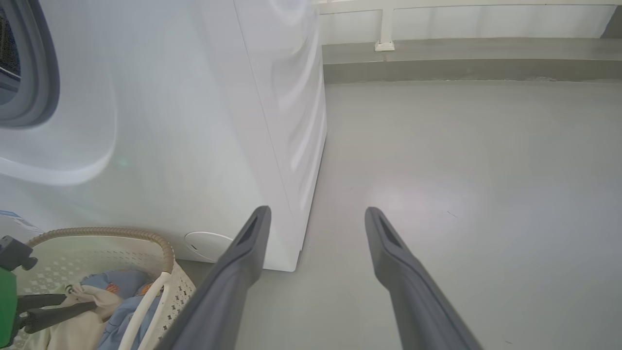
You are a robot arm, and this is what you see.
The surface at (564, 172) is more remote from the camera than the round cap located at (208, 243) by 146 millimetres.
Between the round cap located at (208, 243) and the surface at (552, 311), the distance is 529 millimetres.
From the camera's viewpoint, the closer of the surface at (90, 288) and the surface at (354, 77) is the surface at (90, 288).
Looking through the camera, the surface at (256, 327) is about 378 millimetres away.
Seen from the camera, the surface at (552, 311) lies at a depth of 339 millimetres.
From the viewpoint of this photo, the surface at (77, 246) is 383 millimetres away.
